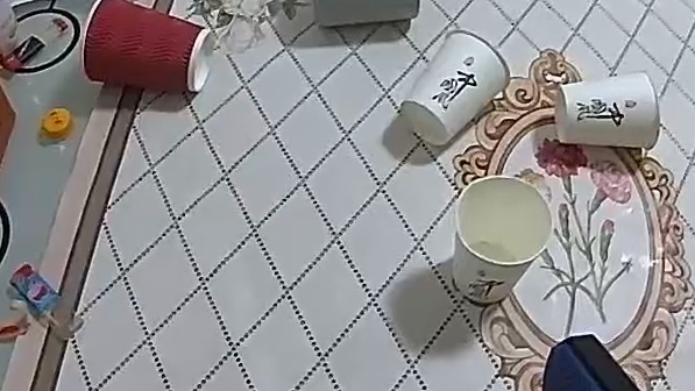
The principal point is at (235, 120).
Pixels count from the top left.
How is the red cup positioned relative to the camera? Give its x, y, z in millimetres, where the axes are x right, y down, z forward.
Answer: [-105, -77, 662]
